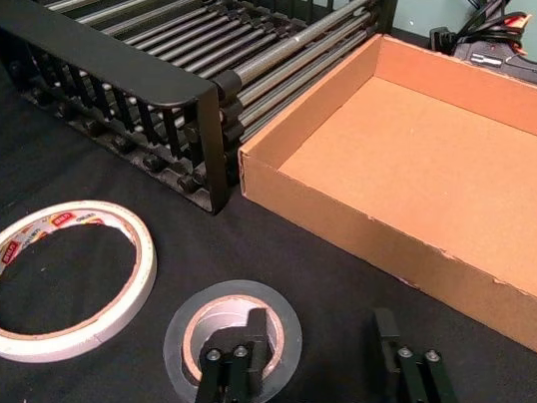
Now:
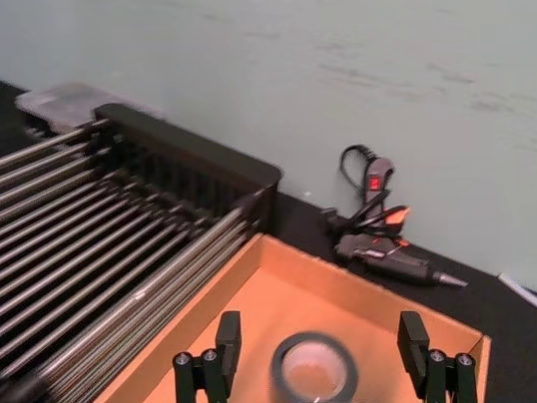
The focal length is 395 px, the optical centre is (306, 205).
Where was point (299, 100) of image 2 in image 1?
out of view
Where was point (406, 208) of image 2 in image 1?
[527, 16]
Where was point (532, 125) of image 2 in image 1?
out of view
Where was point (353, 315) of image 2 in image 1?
[472, 113]
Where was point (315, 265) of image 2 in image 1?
[438, 60]
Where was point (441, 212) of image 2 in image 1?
out of view
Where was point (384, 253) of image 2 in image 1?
[502, 61]
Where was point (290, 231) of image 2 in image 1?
hidden
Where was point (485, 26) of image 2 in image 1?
out of view
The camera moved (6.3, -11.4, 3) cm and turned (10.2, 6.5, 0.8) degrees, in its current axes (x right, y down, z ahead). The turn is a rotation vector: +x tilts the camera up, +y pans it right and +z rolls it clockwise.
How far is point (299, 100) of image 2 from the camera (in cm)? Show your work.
Match in image 1: out of view, so can't triangulate
Estimated depth: about 39.8 cm
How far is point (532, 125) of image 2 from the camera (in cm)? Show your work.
Match in image 1: out of view, so can't triangulate
Estimated depth: about 31.1 cm
